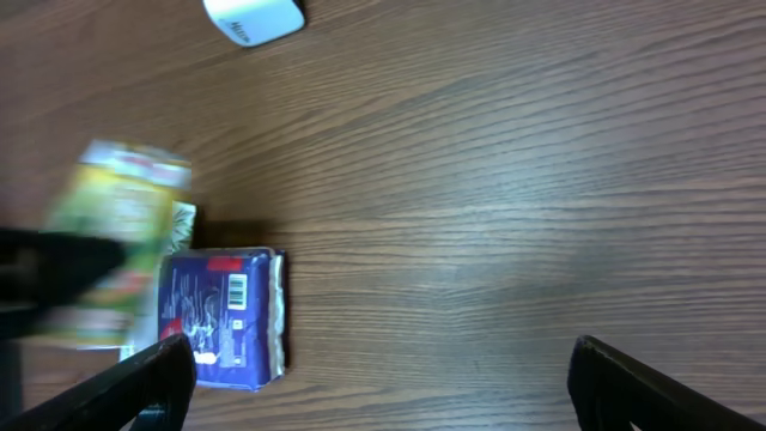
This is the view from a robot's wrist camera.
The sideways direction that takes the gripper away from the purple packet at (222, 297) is right.
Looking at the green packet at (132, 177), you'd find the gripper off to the right in this shot.
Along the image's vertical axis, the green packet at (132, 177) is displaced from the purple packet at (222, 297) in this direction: up.
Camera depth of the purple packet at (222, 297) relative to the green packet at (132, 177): farther.
